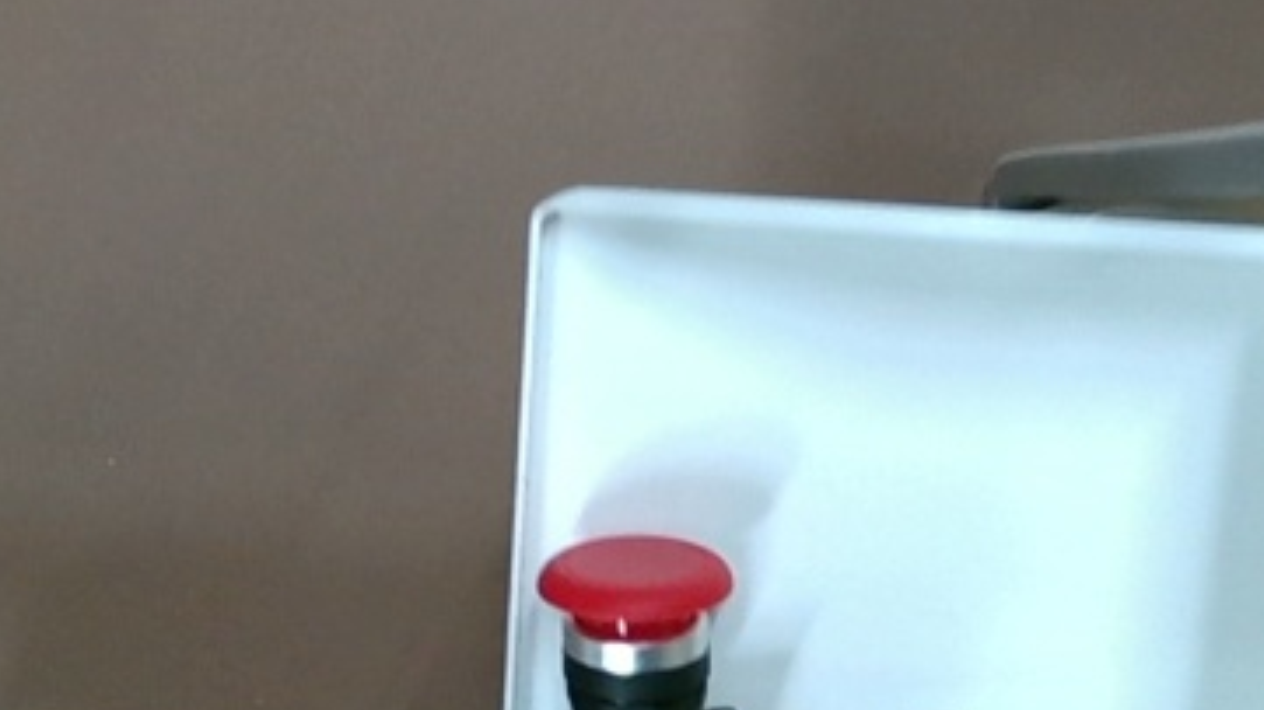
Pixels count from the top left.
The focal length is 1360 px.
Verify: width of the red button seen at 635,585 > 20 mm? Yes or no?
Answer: Yes.
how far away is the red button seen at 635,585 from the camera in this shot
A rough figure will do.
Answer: 244 mm.
